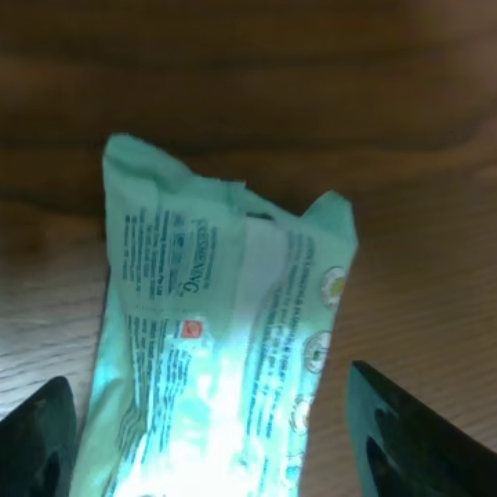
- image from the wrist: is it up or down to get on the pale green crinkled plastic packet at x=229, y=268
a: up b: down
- a
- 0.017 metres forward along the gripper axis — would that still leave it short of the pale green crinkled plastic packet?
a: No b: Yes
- b
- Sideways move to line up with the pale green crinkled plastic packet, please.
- Right by 0.009 metres.
